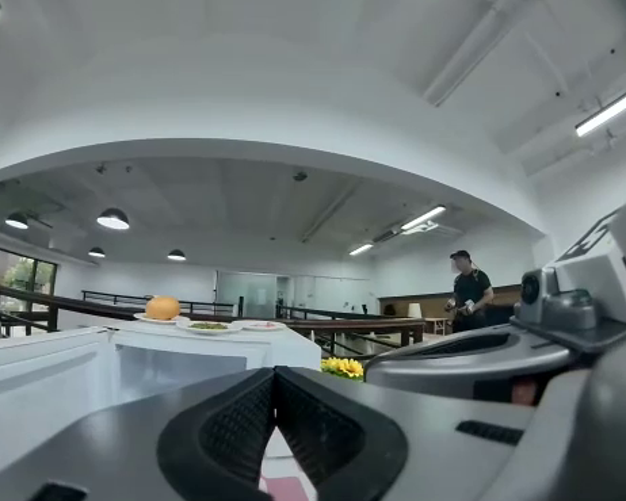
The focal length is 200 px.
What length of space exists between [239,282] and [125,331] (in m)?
4.829

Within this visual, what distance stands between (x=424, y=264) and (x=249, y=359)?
570.4cm

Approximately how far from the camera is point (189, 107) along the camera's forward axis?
1209 mm

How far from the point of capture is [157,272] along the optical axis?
410.6 cm

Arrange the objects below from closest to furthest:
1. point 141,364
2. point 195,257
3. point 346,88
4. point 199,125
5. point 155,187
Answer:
point 141,364 → point 199,125 → point 346,88 → point 155,187 → point 195,257

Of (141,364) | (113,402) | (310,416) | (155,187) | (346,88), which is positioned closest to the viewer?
(310,416)

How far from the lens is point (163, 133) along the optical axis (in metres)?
1.109

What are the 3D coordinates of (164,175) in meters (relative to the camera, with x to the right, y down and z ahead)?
(-2.437, -1.339, 2.781)

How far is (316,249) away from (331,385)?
17.581ft

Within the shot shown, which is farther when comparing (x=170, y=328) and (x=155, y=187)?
(x=155, y=187)

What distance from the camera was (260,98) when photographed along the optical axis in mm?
1398

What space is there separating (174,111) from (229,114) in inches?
17.49

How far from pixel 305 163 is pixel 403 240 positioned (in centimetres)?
486.8

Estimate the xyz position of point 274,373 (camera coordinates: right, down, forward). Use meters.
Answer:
(-0.019, 0.066, 0.098)

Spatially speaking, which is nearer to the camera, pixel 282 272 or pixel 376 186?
pixel 376 186

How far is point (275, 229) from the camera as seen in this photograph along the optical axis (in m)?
4.938

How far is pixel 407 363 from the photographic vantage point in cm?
10.1

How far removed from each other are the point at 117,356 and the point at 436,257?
5924mm

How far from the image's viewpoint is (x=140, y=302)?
3.905 meters

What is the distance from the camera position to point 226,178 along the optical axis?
10.363ft

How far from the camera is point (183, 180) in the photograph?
301.5 centimetres

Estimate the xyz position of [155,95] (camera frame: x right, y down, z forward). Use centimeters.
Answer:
(-121.7, -134.0, 114.9)

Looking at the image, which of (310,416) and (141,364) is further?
(141,364)
